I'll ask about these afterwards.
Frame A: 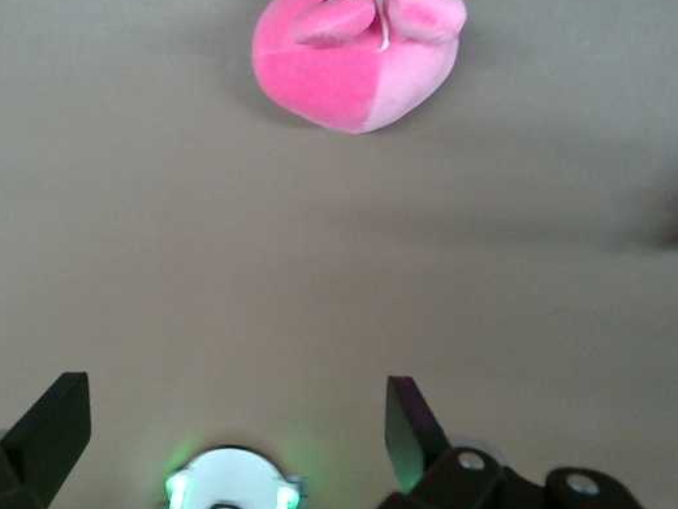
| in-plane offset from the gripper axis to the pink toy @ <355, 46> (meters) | 0.074 right and 0.170 up |
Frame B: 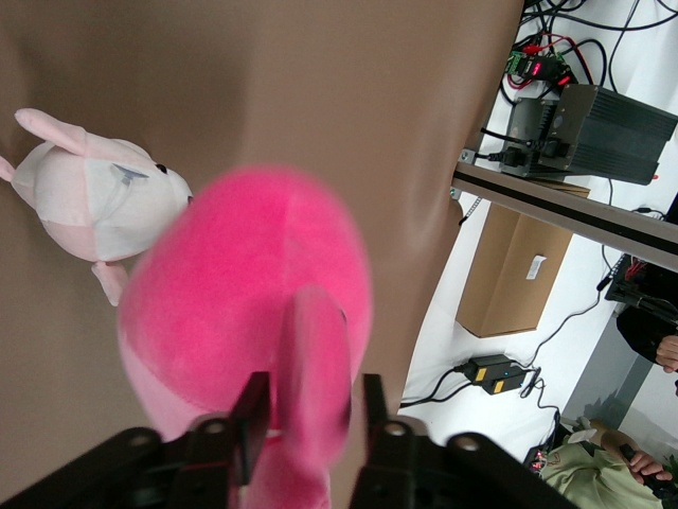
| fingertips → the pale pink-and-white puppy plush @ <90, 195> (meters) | 0.238 |
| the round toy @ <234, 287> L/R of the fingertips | left |
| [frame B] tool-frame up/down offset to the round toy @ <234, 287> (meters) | 0.047 up |
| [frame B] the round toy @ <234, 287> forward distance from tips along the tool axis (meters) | 0.027 |
